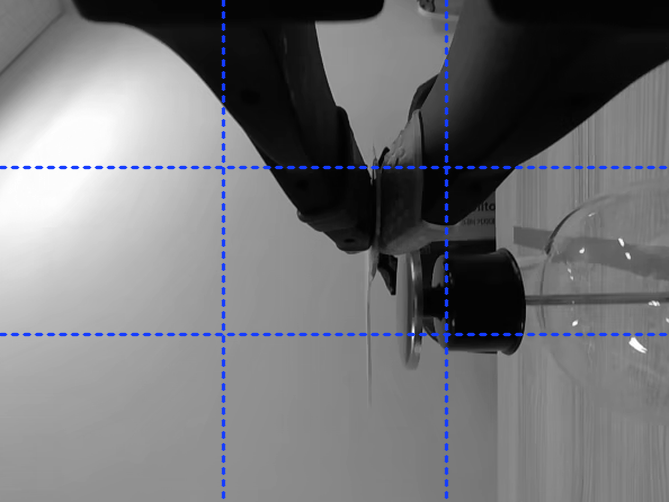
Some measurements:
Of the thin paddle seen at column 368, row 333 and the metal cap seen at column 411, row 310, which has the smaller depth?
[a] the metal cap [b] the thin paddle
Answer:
[a] the metal cap
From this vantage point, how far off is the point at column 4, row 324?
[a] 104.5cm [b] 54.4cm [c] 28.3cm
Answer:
[a] 104.5cm
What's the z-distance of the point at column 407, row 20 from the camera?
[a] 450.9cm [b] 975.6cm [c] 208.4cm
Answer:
[c] 208.4cm
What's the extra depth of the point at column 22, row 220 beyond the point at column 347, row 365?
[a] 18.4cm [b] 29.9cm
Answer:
[b] 29.9cm
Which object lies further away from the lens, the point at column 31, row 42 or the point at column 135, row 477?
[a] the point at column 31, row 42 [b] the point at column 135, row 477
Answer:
[a] the point at column 31, row 42
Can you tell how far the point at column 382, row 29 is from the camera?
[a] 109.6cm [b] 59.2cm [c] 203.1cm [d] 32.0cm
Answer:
[c] 203.1cm
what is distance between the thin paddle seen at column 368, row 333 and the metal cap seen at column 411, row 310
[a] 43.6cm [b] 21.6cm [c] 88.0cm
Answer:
[c] 88.0cm
